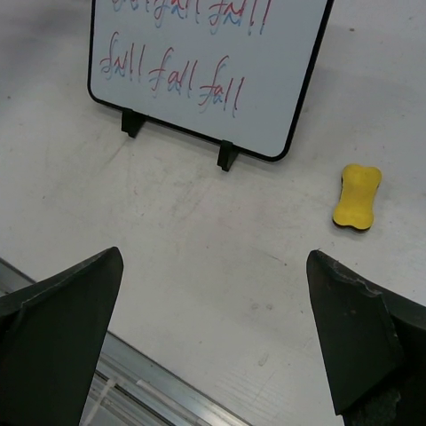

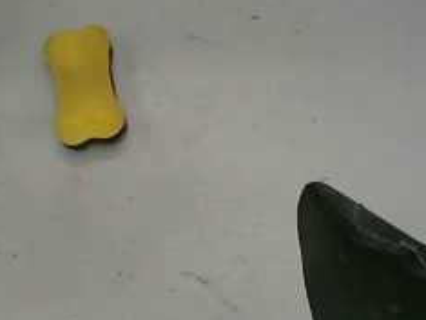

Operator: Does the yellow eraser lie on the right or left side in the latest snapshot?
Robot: Left.
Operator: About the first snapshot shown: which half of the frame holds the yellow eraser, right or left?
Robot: Right.
